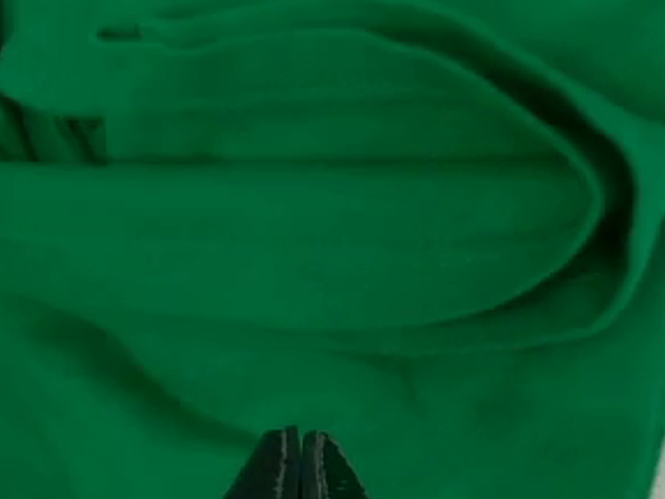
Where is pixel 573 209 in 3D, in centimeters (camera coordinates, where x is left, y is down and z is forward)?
(-5.0, -0.8, 19.1)

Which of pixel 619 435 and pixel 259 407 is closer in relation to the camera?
pixel 619 435

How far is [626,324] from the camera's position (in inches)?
7.89

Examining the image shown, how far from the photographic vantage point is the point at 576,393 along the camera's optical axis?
7.95 inches

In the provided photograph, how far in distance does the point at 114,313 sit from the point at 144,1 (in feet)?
0.246

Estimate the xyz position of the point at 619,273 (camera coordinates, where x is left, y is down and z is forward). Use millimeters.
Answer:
(-60, 5, 193)

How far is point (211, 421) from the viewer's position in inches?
9.07

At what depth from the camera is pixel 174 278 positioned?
212mm

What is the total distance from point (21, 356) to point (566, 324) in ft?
0.468

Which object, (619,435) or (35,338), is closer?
(619,435)

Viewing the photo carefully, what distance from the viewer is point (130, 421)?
0.235 meters

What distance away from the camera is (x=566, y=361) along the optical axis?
20.2cm

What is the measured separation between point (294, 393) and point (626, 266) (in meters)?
0.083

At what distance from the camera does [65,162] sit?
0.746 feet

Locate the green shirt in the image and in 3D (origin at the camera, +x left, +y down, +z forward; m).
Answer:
(248,259), at (0.019, 0.003, 0.208)

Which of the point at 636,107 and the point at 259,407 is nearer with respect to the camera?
the point at 636,107

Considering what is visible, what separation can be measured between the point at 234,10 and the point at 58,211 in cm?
6.3

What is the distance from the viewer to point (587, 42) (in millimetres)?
199
